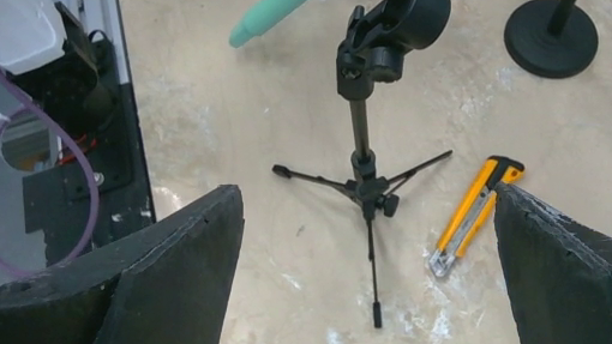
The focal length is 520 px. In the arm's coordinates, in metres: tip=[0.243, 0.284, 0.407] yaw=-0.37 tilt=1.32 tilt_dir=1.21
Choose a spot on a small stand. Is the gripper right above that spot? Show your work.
Small stand: at (401, 25)
Spot straight below the gripper: (383, 331)
Gap right in the picture ≈ 0.013 m
Gap up in the picture ≈ 0.090 m
Picture right, in the arm's axes = (cos(yaw), sin(yaw)) = (cos(-0.37), sin(-0.37)) = (0.932, -0.362)
Picture up, in the arm's axes = (-sin(yaw), cos(yaw)) = (0.362, 0.932)
Move = gap right × picture right + gap up × picture up = 0.013 × (0.932, -0.362) + 0.090 × (0.362, 0.932) = (0.045, 0.079) m
Goal = tip + move = (0.243, 0.284) + (0.045, 0.079) = (0.288, 0.363) m
Distance to move = √(0.045² + 0.079²) = 0.091 m
Lined up (within 0.02 m)? 0.091 ≥ 0.02, so no
